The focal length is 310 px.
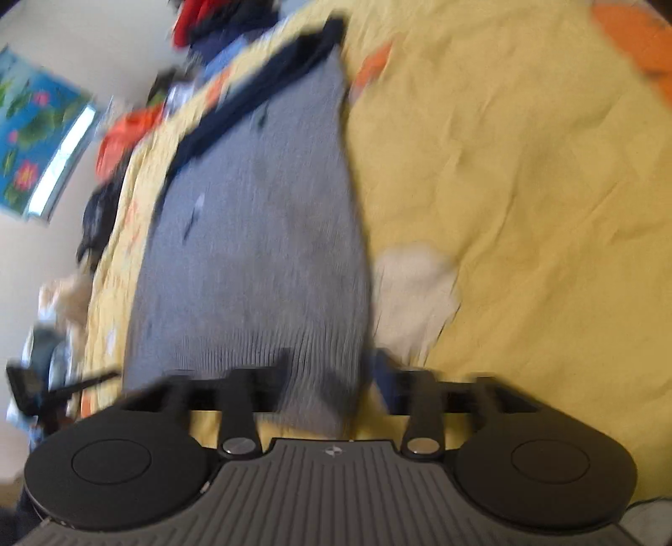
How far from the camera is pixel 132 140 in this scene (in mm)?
916

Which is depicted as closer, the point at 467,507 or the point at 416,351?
the point at 467,507

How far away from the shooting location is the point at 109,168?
100.6cm

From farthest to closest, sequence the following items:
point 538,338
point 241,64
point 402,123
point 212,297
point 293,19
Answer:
1. point 241,64
2. point 293,19
3. point 212,297
4. point 402,123
5. point 538,338

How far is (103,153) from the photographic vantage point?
99.3 cm

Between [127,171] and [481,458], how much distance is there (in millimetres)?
1056

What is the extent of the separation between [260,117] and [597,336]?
0.417 meters

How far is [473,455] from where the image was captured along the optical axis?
0.051m

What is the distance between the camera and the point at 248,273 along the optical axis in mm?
254

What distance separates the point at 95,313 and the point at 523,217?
35.72 inches

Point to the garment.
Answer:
(252, 252)

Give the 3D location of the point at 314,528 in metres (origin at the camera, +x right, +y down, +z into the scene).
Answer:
(-0.003, 0.038, 0.037)

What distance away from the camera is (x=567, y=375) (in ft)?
0.327

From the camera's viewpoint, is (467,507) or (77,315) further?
(77,315)

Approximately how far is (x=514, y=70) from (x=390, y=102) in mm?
104

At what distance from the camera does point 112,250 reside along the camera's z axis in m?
0.732

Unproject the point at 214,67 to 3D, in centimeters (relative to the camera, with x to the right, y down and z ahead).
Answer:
(-39.1, -71.2, 80.8)

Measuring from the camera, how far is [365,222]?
0.195 metres
